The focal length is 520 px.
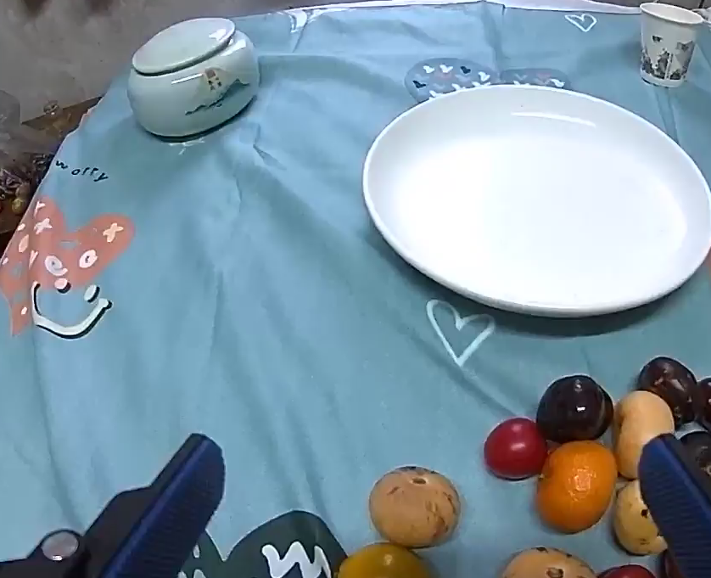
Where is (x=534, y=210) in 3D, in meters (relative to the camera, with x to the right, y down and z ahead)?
(0.128, -0.057, 0.357)

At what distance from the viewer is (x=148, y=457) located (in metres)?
0.275

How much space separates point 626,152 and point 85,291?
444 mm

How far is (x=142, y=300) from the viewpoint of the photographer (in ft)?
1.148

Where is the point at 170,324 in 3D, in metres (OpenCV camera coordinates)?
(-0.124, 0.023, 0.334)

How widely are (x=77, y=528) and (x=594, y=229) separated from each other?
385mm

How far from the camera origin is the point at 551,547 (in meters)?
0.220

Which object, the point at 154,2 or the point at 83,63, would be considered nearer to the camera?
the point at 154,2

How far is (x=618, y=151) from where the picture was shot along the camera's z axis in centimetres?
38.2

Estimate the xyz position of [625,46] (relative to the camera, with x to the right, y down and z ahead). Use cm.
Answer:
(30.9, -29.0, 50.6)

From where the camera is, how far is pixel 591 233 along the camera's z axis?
0.337 metres

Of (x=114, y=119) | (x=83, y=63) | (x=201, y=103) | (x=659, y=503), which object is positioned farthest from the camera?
(x=83, y=63)

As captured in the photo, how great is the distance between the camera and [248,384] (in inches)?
11.78

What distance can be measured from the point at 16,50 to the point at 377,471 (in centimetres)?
144.1

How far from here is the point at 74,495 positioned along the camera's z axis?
0.258m

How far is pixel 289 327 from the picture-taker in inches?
12.71

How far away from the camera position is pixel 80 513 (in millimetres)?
250

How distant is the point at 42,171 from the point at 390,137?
93.2cm

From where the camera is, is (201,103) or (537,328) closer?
(537,328)

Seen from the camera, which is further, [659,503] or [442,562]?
[442,562]

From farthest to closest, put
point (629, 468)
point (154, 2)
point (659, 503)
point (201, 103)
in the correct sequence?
1. point (154, 2)
2. point (201, 103)
3. point (629, 468)
4. point (659, 503)

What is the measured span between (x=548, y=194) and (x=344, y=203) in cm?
15.3

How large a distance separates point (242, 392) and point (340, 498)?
0.284 ft
